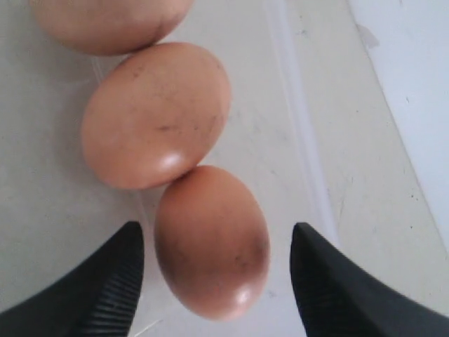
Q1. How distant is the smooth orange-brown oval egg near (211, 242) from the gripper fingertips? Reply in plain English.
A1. The distance separating the smooth orange-brown oval egg near (211, 242) from the fingertips is 14 mm.

